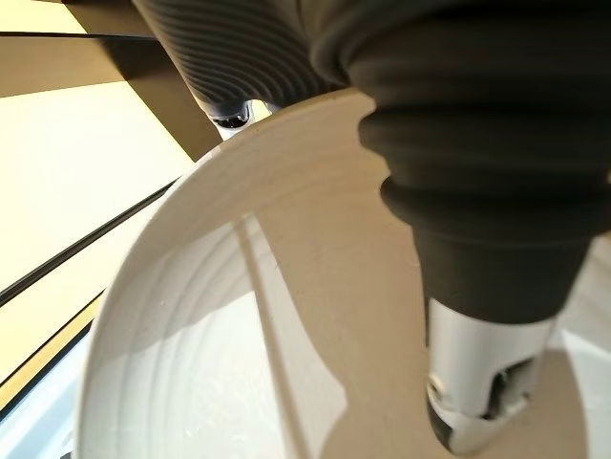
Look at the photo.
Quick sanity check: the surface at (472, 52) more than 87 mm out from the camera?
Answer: nope
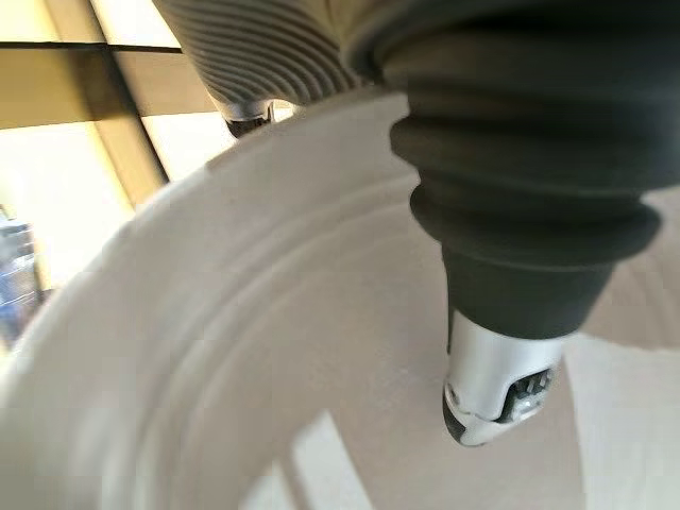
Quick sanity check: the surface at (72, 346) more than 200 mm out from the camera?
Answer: nope
